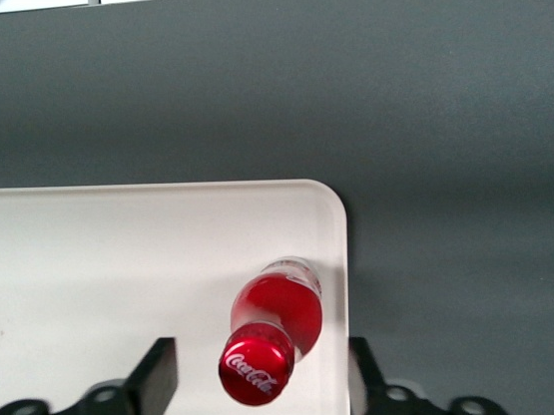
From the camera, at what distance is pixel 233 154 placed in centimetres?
33.1

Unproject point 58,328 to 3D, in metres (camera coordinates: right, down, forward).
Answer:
(-0.193, 0.107, 0.335)

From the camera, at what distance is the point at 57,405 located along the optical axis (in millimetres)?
332

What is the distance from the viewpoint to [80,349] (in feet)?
1.09

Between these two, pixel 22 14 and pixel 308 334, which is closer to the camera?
pixel 308 334

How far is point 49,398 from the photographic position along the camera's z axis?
332mm

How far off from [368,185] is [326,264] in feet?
0.25

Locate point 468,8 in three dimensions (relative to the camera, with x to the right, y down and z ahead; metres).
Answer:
(0.160, -0.166, 0.322)

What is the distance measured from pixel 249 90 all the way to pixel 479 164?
0.20 meters

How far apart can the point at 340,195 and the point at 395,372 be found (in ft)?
0.51

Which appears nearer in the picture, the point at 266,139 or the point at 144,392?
the point at 144,392

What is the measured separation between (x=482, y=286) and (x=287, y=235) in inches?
6.51

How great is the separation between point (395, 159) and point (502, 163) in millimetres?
87

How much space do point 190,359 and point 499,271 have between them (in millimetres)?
269

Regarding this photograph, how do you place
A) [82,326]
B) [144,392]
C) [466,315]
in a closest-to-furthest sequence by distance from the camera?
[144,392]
[466,315]
[82,326]

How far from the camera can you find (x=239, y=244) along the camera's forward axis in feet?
1.07

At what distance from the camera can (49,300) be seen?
1.104ft

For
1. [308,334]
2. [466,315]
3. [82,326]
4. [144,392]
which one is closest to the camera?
[144,392]

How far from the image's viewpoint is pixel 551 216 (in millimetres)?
309

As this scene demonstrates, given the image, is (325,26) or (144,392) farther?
(325,26)

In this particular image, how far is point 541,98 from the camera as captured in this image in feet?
1.03

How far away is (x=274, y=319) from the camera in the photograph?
18.2cm

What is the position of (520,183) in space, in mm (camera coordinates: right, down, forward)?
(200, -20, 312)
